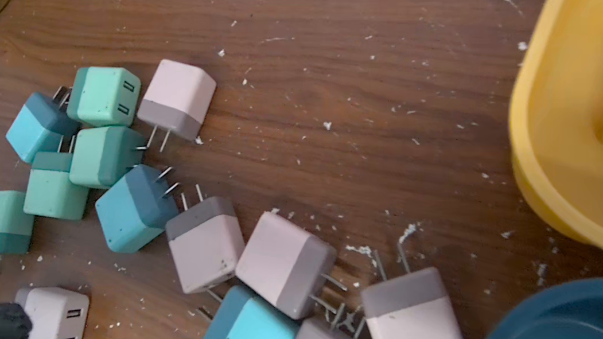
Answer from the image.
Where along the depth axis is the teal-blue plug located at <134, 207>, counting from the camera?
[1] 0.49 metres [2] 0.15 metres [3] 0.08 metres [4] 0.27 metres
4

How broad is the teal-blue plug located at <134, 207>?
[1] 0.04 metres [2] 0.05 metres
2

